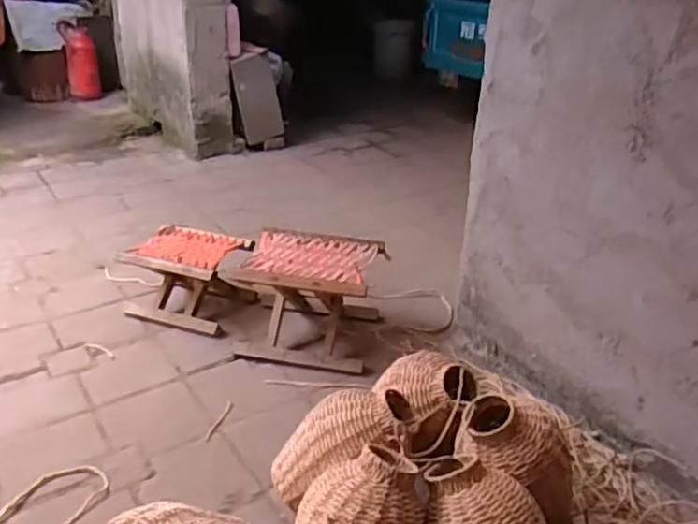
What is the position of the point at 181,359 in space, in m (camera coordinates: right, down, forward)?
(-0.410, 0.239, 1.582)

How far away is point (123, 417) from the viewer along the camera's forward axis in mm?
1388

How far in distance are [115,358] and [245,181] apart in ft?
4.628

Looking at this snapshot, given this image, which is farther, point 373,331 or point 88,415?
point 373,331

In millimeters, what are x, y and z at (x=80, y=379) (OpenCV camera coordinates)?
(-618, 271, 1496)

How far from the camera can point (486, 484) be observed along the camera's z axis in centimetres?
93.4

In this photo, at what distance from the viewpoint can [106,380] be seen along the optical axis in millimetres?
1502

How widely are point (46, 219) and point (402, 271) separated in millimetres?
1362

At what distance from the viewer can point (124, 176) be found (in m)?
2.746

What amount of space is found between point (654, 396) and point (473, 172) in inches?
23.69

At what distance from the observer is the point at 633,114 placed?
112.9cm

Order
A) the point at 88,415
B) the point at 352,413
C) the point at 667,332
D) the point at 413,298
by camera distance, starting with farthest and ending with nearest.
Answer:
1. the point at 413,298
2. the point at 88,415
3. the point at 667,332
4. the point at 352,413

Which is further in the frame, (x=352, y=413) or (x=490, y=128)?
(x=490, y=128)

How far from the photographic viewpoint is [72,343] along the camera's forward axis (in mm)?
1634

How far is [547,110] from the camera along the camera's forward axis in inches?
49.81

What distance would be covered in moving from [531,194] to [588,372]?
39.4 centimetres

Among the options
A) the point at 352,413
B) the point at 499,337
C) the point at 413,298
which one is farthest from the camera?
the point at 413,298

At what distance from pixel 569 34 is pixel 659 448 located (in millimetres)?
820

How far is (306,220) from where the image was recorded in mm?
2611

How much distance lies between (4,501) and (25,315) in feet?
2.220

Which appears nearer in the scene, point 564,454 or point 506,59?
point 564,454

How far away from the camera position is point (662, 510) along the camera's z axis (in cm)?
125.7

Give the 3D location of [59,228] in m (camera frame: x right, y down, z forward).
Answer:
(-1.053, -0.121, 2.358)
